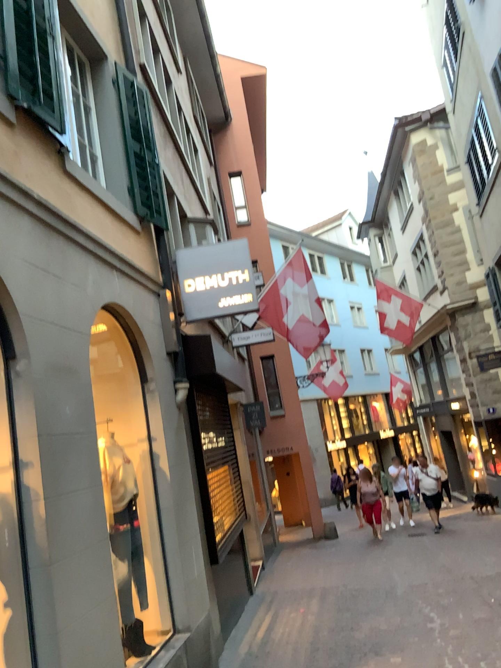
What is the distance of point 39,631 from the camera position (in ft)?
8.93

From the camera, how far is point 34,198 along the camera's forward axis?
3252mm

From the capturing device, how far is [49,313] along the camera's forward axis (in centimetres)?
323

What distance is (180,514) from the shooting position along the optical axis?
15.7ft

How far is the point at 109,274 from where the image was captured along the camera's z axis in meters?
4.34

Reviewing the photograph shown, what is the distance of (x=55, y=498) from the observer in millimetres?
2916

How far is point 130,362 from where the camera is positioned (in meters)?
4.78

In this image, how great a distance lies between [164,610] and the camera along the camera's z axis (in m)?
4.36

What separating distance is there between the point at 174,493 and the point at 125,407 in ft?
2.83

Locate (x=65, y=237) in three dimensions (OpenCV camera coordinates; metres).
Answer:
(-1.19, -0.58, 3.61)

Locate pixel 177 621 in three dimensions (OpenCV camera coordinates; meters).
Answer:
(-0.57, 2.34, 4.45)

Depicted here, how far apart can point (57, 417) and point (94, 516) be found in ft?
2.16

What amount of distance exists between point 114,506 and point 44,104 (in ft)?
9.57

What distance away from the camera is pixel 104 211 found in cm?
449

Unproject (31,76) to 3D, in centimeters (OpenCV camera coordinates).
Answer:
(-139, -160, 355)
